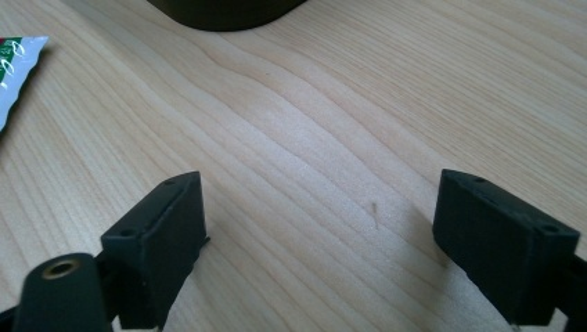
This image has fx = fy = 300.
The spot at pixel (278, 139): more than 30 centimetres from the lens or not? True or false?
false
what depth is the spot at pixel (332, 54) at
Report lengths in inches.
approx. 5.7 inches
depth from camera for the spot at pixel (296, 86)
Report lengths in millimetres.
approx. 134 millimetres
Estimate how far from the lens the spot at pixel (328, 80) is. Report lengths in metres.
approx. 0.136 metres
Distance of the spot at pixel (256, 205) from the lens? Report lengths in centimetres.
approx. 10.7 centimetres
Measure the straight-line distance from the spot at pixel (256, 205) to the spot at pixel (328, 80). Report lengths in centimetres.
approx. 6.7 centimetres
